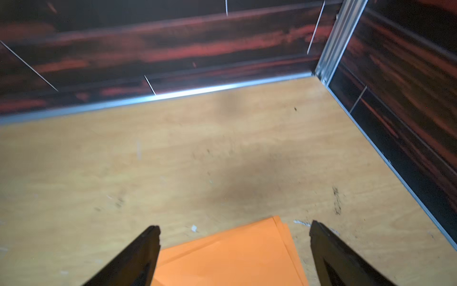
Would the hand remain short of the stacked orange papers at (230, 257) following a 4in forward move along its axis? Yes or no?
no
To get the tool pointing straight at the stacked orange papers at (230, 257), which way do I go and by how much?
left 0.1in / down 5.8in
